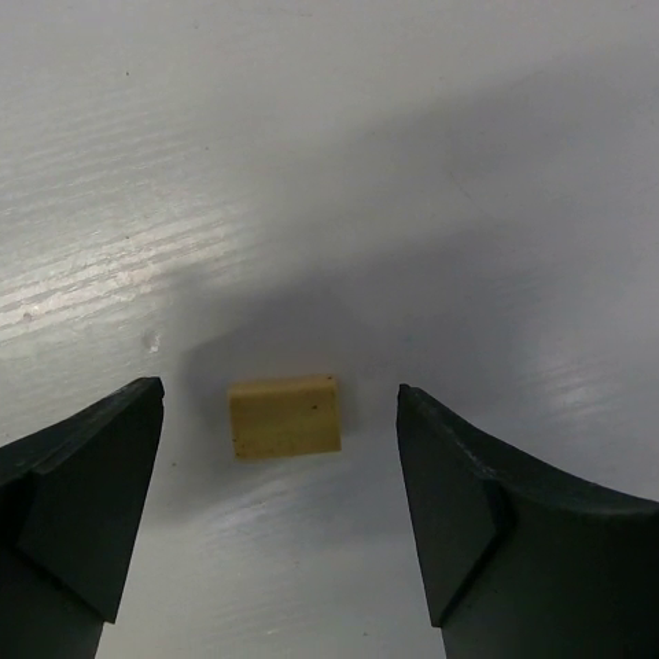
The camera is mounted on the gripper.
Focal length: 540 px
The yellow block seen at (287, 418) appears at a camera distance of 16 cm.
